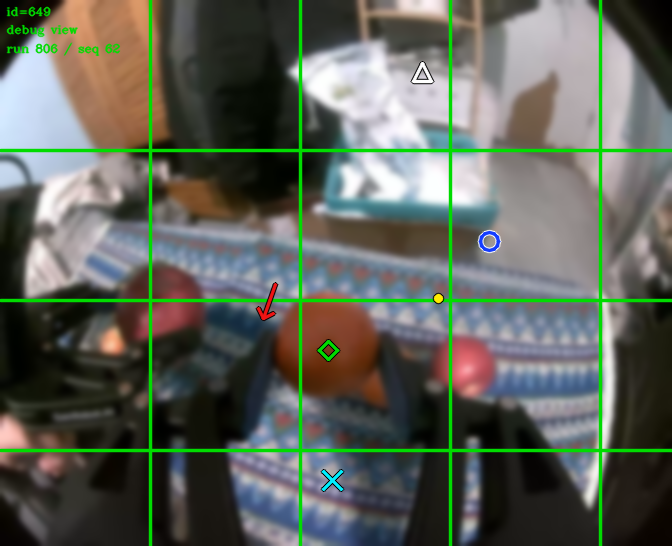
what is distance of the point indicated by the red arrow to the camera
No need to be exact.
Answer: approximately 32 cm
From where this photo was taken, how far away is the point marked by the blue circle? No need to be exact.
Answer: approximately 78 cm
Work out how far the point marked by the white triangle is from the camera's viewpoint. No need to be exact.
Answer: approximately 45 cm
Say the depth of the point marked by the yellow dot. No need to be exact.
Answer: approximately 30 cm
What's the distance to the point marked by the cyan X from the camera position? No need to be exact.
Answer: approximately 21 cm
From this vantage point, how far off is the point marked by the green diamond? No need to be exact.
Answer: approximately 9 cm
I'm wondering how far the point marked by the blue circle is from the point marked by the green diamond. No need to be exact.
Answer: approximately 92 cm
